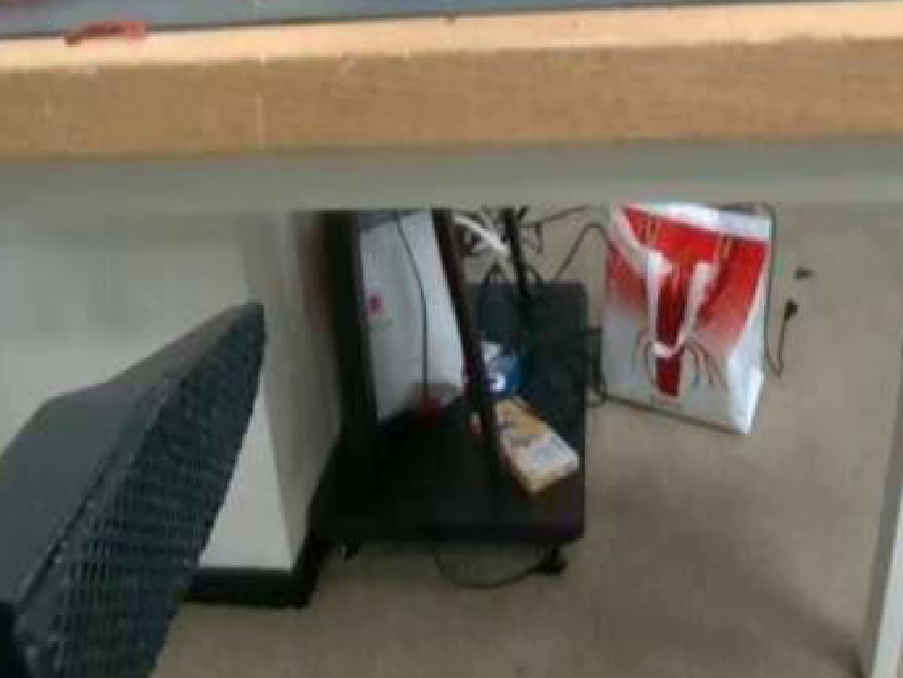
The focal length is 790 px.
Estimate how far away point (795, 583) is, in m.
1.10
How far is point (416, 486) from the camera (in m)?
1.18
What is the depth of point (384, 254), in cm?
116.4
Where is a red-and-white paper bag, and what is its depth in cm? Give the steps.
Position in the image: (682, 333)
Edges: (603, 313), (767, 321)
Span in the image = √((767 − 603)² + (321 − 313)²) = 164 px
True span ≈ 28.5 cm
Distance = focal length × true span ÷ span in the image = 790 × 28.5 ÷ 164 = 137.3 cm
